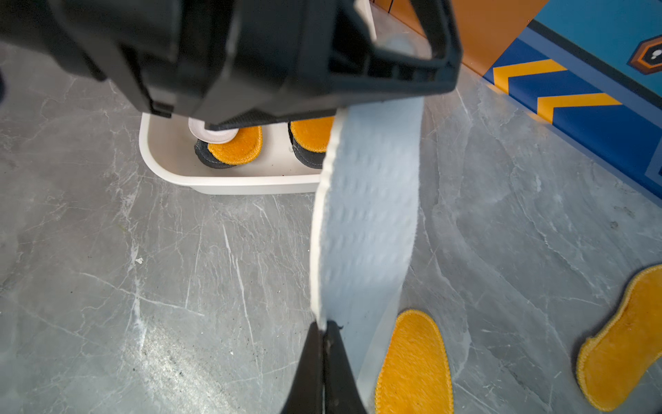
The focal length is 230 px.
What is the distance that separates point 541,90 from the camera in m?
0.372

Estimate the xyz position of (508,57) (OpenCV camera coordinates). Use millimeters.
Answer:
(295, -215, 369)

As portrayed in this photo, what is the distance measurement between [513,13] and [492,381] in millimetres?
448

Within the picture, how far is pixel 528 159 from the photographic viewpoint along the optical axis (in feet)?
1.133

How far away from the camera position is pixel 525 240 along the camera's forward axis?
0.306m

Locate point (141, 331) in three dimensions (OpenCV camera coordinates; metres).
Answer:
(-0.185, 0.122, 0.235)

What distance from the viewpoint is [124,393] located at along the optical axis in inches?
8.62

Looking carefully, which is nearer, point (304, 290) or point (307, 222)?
point (304, 290)

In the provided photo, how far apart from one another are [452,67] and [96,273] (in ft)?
1.147

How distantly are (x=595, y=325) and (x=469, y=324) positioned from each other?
0.162m

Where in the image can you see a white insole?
(368,214)

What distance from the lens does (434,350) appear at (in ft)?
0.819

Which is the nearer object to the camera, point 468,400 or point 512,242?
point 468,400

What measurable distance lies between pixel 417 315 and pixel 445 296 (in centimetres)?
4.4

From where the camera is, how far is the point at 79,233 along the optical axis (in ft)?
0.839

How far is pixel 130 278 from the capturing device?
0.247 metres

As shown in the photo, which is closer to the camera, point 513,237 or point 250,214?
point 250,214

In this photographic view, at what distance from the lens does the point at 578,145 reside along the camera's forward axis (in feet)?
1.209
